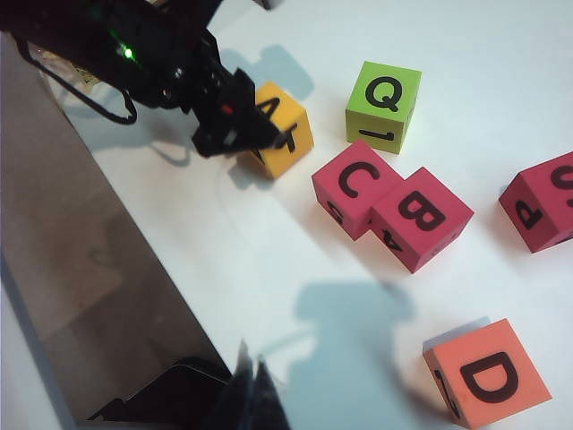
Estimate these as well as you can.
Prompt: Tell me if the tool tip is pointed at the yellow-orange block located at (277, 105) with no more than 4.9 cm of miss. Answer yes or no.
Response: yes

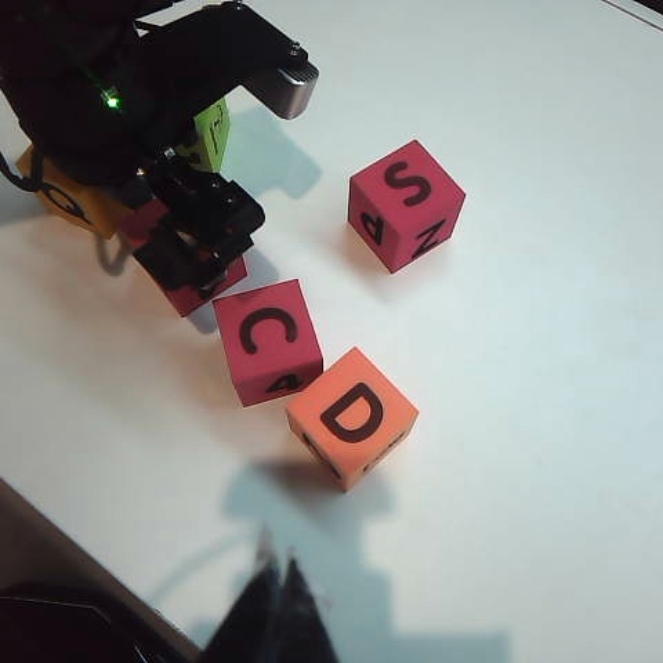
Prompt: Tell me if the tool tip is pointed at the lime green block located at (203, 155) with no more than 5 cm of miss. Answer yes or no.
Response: no

